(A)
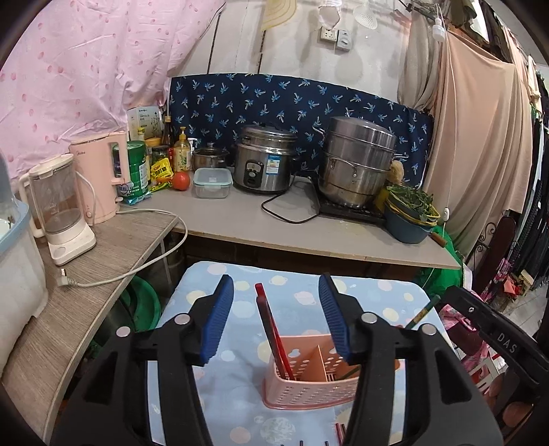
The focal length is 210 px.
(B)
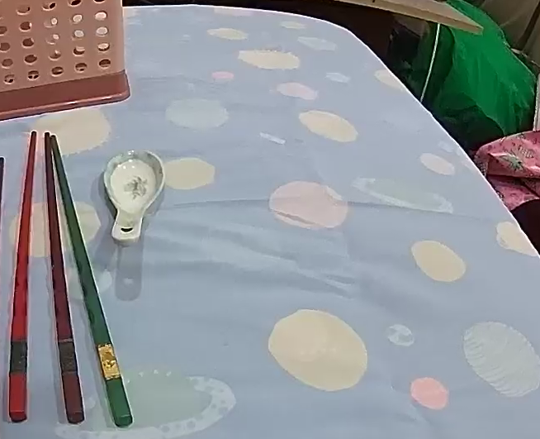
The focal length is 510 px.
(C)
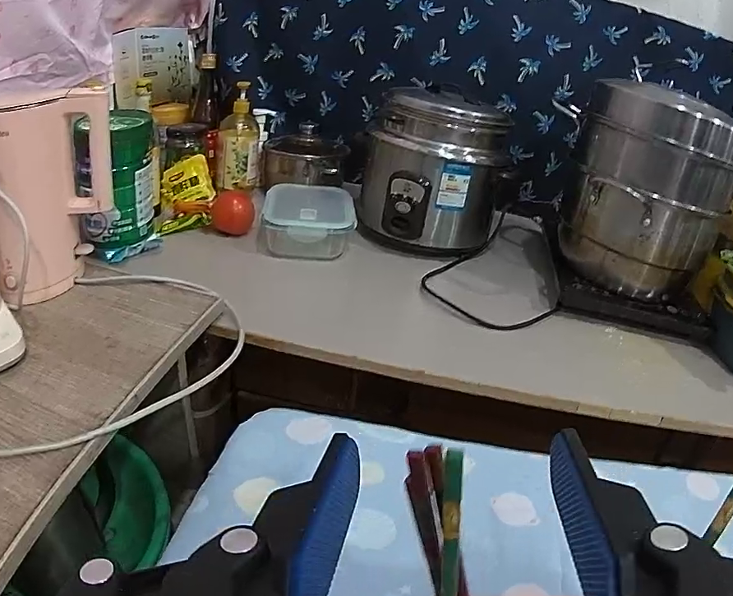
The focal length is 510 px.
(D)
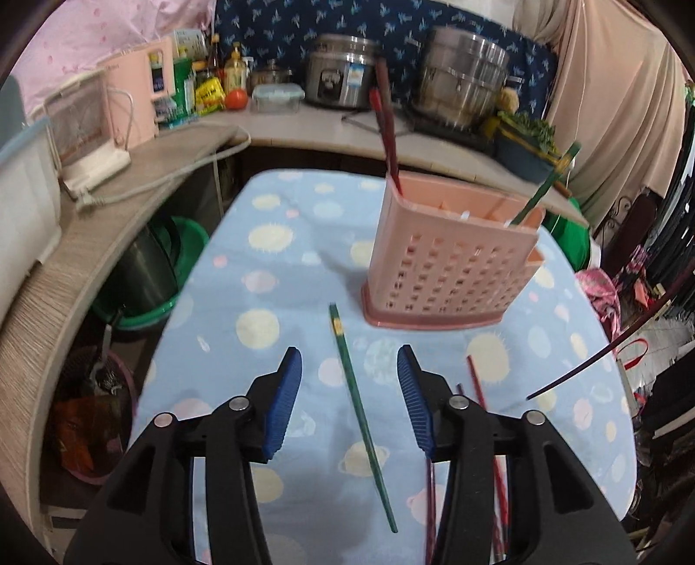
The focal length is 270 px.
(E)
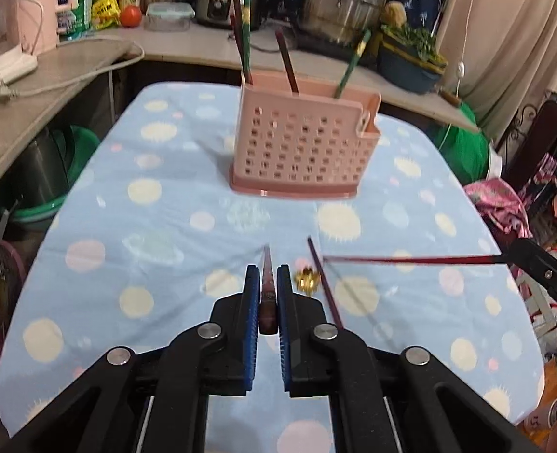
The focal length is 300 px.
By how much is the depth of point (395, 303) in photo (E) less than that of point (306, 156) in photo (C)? 0.635 m.
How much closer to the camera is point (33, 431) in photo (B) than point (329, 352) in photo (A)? 0.070 m.
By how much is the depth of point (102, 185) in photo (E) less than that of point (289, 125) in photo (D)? 0.234 m.
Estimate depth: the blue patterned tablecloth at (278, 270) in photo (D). 0.316 m.
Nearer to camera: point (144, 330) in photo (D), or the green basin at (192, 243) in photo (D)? Point (144, 330) in photo (D).
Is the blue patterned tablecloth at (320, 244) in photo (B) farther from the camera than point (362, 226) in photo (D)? No.
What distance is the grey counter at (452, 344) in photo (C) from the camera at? 0.627 m.
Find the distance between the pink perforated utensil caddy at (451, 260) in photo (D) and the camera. 0.216 m.
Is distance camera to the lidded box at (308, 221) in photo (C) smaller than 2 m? Yes.
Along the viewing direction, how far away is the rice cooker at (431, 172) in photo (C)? 0.771 m.
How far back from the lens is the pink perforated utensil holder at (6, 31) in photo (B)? 0.334 m.
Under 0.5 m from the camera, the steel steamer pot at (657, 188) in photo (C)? No.
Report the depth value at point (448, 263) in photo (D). 0.216 m.
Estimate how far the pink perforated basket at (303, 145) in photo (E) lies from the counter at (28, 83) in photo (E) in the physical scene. 0.519 m.
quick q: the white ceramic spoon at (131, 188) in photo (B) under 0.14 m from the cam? No.
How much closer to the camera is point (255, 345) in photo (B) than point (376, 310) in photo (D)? 0.041 m.
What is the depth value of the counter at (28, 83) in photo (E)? 0.352 m.
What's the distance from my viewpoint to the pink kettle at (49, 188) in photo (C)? 0.509 m.
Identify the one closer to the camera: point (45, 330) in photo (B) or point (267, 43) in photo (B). Point (45, 330) in photo (B).
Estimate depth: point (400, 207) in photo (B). 0.337 m.
